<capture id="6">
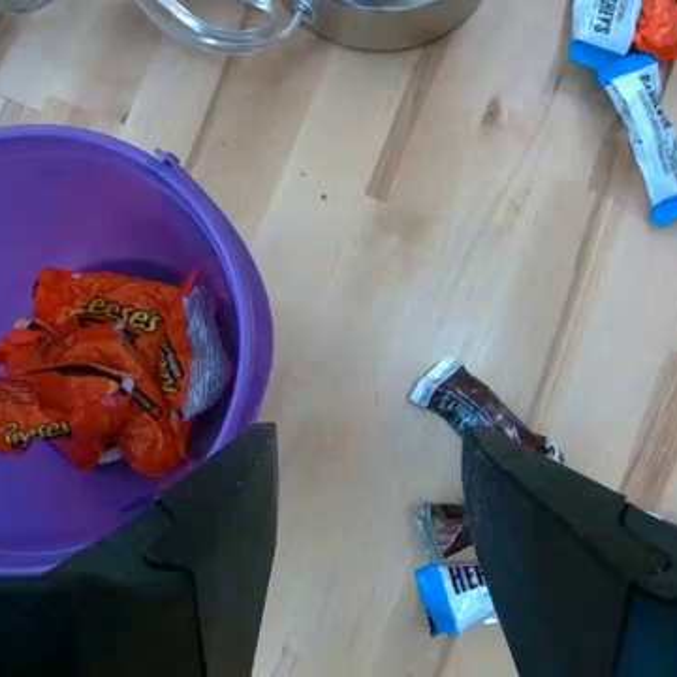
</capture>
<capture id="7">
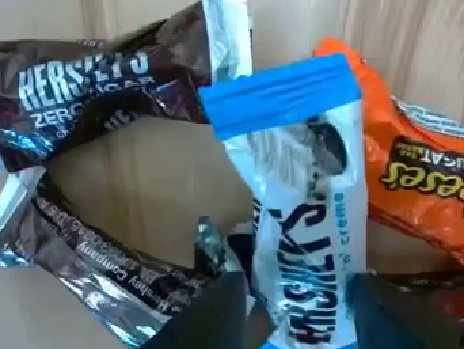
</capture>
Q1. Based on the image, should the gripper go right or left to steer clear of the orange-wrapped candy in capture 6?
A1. left

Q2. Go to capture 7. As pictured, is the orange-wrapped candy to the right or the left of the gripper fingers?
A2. right

